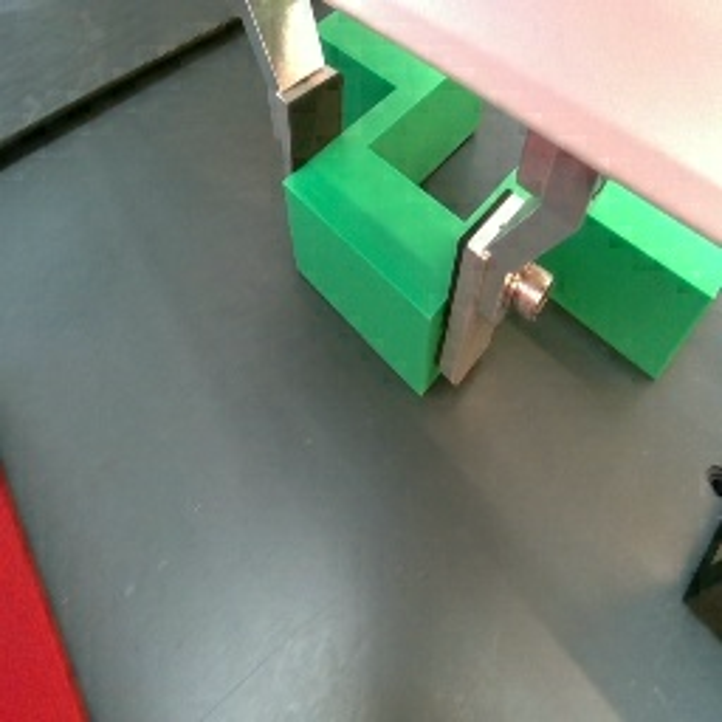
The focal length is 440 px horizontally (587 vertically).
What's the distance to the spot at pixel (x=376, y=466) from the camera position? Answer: ~5.2 in.
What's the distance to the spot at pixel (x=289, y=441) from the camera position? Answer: ~5.4 in.
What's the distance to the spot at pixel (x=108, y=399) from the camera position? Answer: ~5.8 in.
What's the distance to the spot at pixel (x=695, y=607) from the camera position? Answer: ~4.2 in.
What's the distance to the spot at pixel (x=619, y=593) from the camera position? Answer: ~4.4 in.
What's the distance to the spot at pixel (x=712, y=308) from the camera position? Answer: ~6.0 in.
